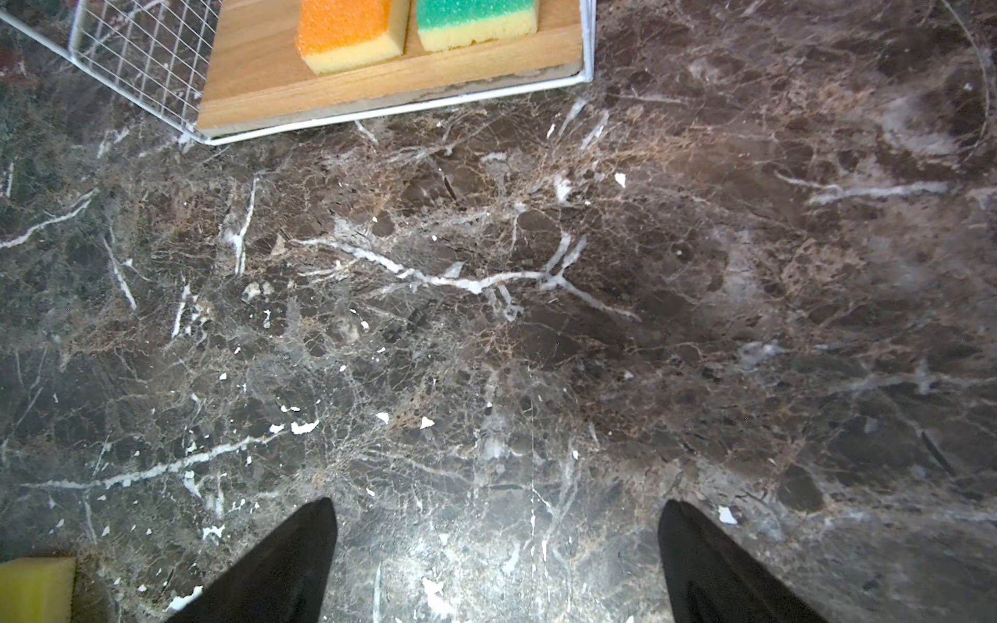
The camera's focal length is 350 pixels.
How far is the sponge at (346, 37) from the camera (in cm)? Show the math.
True size ≈ 7.1 cm
Edges: (296, 37), (405, 37)
Size in the image = 405 - 296 = 109 px
Distance from the camera = focal length · true size / size in the image = 350 · 7.1 / 109 = 22.8 cm
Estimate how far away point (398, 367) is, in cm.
21.0
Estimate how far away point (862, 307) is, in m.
0.150
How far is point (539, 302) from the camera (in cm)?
19.1
